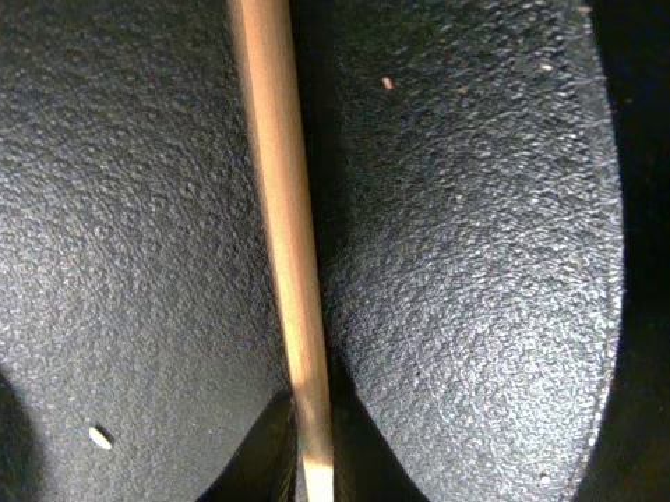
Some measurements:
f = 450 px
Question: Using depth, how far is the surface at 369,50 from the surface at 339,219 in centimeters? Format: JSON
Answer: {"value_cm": 2.8}

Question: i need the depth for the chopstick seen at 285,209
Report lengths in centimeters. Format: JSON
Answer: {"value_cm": 7.7}

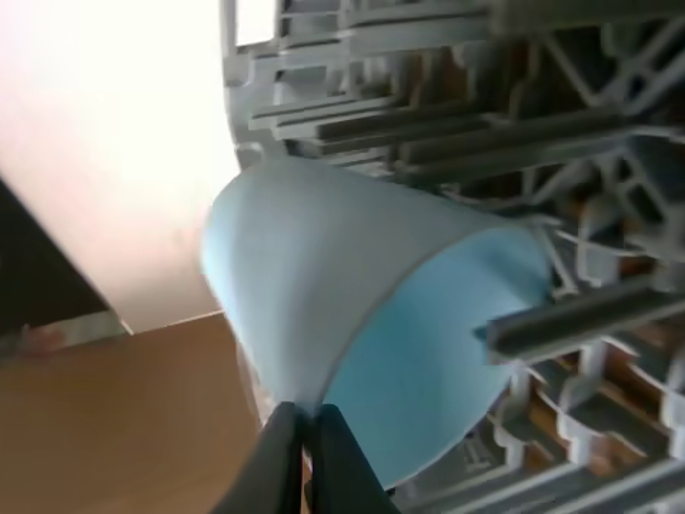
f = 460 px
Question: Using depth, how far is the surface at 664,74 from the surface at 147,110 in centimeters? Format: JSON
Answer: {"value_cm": 53.4}

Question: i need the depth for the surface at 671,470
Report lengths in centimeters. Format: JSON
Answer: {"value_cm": 16.6}

